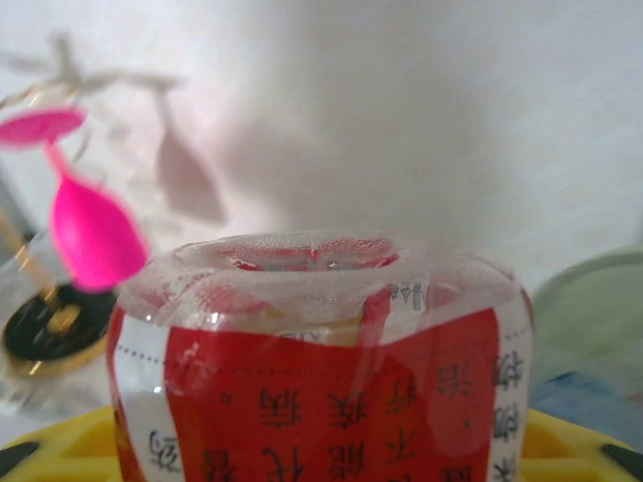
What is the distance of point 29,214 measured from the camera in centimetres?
73.3

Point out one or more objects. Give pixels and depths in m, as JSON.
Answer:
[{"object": "red bottle", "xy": [318, 398], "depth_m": 0.055}]

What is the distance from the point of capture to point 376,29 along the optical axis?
0.311 meters

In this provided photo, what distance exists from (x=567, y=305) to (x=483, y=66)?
0.589ft

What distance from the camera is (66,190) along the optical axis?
38.0cm

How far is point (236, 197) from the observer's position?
0.487 metres

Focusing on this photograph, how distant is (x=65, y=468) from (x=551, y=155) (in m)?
0.360

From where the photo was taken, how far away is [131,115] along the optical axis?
18.40 inches

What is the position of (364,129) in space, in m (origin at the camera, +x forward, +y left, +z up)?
(0.369, -0.039, 0.100)

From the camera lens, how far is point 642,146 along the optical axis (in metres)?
0.297

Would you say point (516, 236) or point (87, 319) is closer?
point (516, 236)

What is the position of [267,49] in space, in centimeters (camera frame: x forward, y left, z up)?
(35.3, 4.7, 16.6)

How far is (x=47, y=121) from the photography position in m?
0.353

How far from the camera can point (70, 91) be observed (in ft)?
1.578

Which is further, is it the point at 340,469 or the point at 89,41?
the point at 89,41

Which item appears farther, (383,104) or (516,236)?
(516,236)

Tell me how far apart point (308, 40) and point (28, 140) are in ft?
0.815

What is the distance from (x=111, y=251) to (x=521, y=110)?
0.394 m
